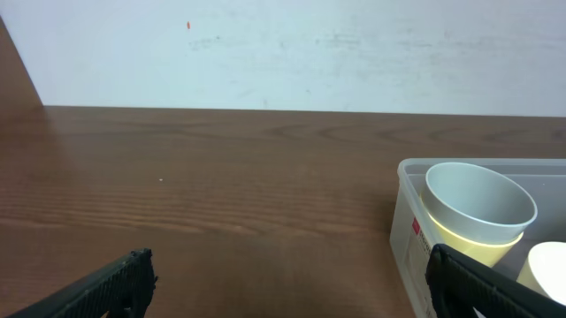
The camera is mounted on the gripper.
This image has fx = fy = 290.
**How far must you still advance to be level with the container at pixel x=539, y=173?**
about 171 mm

**lateral offset of the container at pixel x=539, y=173 from the gripper fingers?**
right: 247 mm

**How far do I shift left or right to line up with the cup at pixel x=476, y=202?**
right: 168 mm

